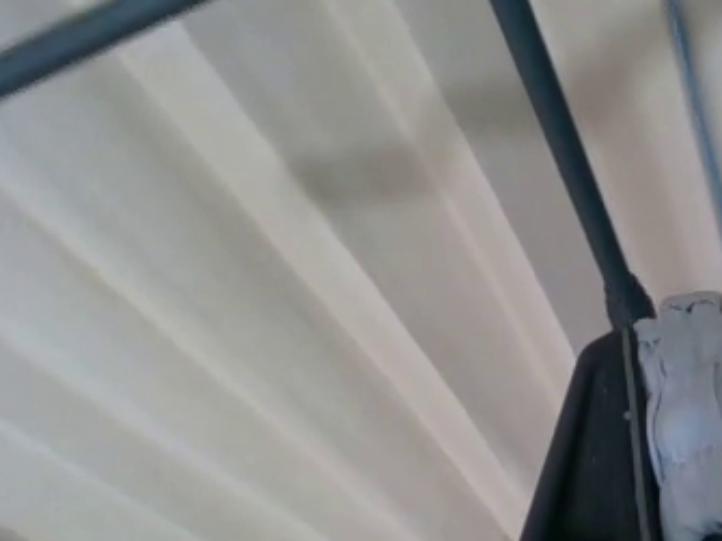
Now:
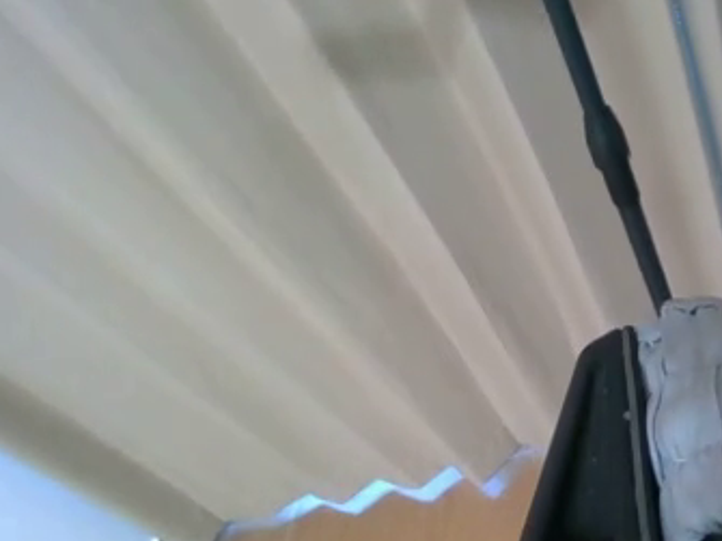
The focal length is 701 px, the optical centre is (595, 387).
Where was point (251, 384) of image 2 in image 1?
[223, 503]
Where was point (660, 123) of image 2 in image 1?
[678, 242]
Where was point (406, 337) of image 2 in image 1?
[394, 454]
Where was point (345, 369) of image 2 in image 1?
[327, 487]
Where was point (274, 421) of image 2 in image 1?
[250, 537]
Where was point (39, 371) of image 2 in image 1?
out of view
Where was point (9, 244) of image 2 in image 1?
out of view
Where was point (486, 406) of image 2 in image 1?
[482, 518]
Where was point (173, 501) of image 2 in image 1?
out of view
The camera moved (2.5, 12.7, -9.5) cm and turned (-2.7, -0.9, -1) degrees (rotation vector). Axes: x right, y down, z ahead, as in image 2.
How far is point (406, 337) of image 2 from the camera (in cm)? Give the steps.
Match in image 1: (394, 454)
Lens distortion: small
With the camera's turn undone = (394, 454) rotated by (2.7, 0.9, 1) degrees = (406, 417)
Disparity in y = 417 - 337 = 80 px
Pixels from centre = 417 - 387 = 30 px
Depth = (focal length × move down - pixels from centre × move ahead) / disparity = (701 × 12.7 - 30 × (-9.5)) / 80 = (8902.7 - (-285)) / 80 = 9187.7 / 80 = 114.8 cm
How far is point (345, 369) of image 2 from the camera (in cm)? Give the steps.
Match in image 1: (327, 487)
Lens distortion: small
With the camera's turn undone = (327, 487) rotated by (2.7, 0.9, 1) degrees = (340, 448)
Disparity in y = 448 - 369 = 79 px
Pixels from centre = 448 - 387 = 61 px
Depth = (focal length × move down - pixels from centre × move ahead) / disparity = (701 × 12.7 - 61 × (-9.5)) / 79 = (8902.7 - (-579.5)) / 79 = 9482.2 / 79 = 120.0 cm
